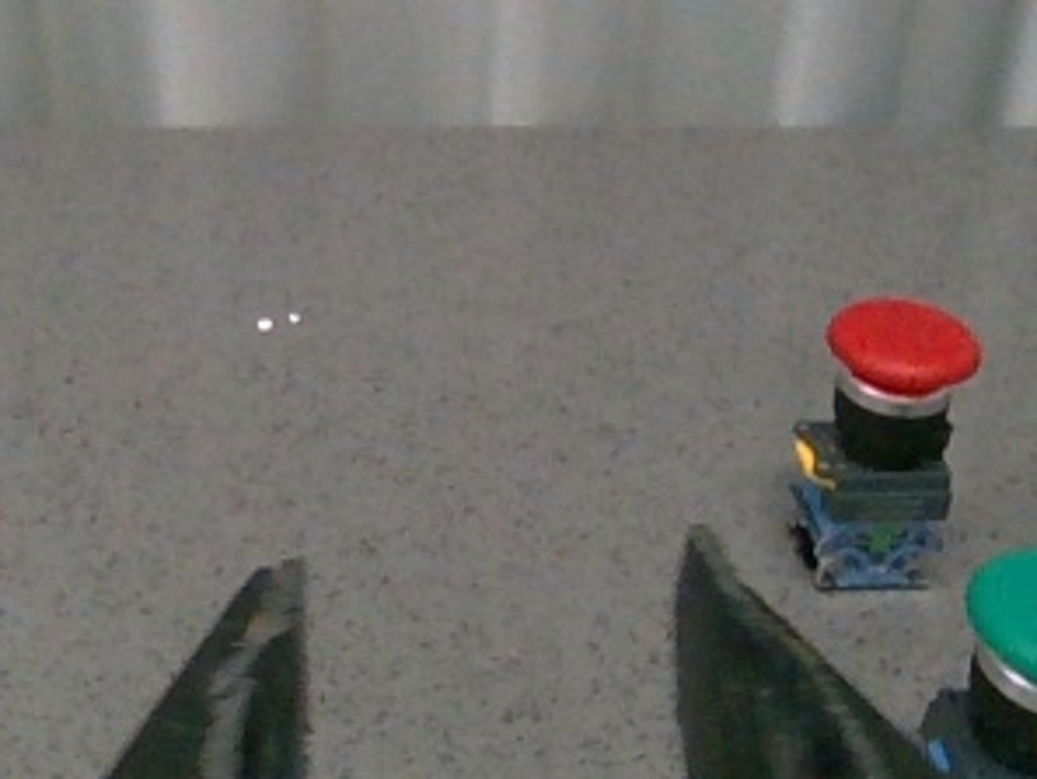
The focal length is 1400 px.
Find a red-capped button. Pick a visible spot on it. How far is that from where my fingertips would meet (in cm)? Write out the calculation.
Where the fingertips would meet: pixel (463, 594), depth ~ 10.2 cm
Red-capped button: pixel (906, 347), depth ~ 35.4 cm
Forward = object depth - fingertip depth = 35.4 - 10.2 = 25.2 cm
Right of the fingertips ~ 13.5 cm
Down from the fingertips ~ -0.9 cm
Distance = sqrt(forward**2 + right**2 + down**2) = sqrt(25.2**2 + 13.5**2 + (-0.9)**2) = 28.6 cm
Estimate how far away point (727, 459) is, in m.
0.437
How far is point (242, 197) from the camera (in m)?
0.611
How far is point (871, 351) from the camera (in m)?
0.353
